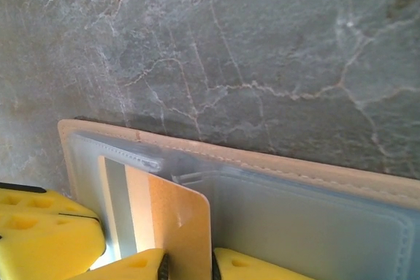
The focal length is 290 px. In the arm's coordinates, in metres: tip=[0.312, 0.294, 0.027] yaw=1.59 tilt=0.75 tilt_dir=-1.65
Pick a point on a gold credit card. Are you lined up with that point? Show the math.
Gold credit card: at (180, 218)
Spot straight below the gripper: (190, 261)
Gap right in the image ≈ -0.001 m
Gap up in the image ≈ 0.018 m
Image right, in the arm's axes = (cos(yaw), sin(yaw)) = (cos(1.59), sin(1.59)) = (-0.019, 1.000)
Image up, in the arm's axes = (-sin(yaw), cos(yaw)) = (-1.000, -0.019)
Move = gap right * image right + gap up * image up = -0.001 * (-0.019, 1.000) + 0.018 * (-1.000, -0.019) = (-0.018, -0.001) m
Goal = tip + move = (0.312, 0.294) + (-0.018, -0.001) = (0.294, 0.293) m
Distance to move = sqrt((-0.018)^2 + (-0.001)^2) = 0.018 m
Lined up (within 0.02 m)? 0.018 < 0.02, so yes
